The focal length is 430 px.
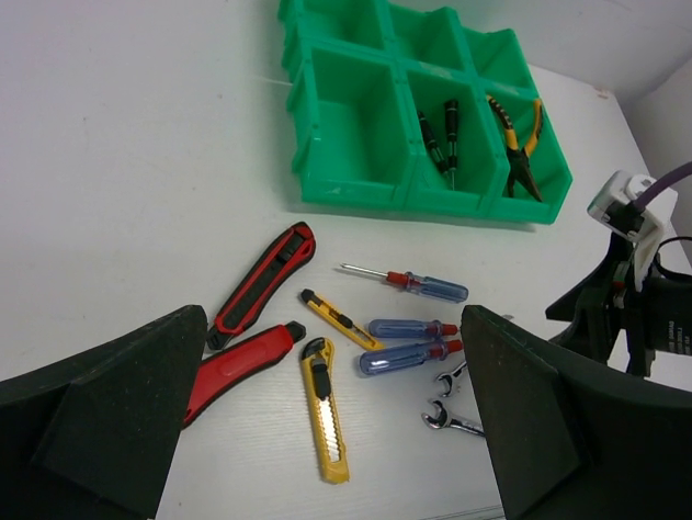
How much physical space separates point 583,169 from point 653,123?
0.315 meters

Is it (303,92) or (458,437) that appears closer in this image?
(458,437)

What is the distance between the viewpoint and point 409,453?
402 millimetres

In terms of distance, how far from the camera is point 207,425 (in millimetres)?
348

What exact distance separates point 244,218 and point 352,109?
9.06 inches

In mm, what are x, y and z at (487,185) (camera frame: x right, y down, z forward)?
(173, -90, 521)

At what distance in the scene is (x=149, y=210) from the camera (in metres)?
0.407

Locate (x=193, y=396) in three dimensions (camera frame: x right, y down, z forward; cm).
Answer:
(-12.1, 10.8, 33.6)

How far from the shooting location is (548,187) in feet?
1.895

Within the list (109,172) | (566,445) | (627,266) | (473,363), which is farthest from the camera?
(109,172)

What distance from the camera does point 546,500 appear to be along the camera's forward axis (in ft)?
0.286

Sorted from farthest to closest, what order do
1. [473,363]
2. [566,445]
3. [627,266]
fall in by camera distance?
1. [627,266]
2. [473,363]
3. [566,445]

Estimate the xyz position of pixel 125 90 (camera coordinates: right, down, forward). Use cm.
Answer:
(-23.3, -17.9, 45.2)

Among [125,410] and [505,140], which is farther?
[505,140]

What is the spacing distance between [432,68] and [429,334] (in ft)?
1.100

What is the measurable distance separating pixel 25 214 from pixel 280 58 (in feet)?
1.150

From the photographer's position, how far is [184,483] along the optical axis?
0.325 metres

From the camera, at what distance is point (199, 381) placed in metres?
0.342

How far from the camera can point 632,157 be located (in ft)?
2.665

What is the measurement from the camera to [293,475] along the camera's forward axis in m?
0.356

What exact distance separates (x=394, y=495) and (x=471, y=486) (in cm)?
8.5

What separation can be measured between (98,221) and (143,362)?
334 mm

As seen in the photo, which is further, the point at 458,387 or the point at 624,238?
the point at 458,387
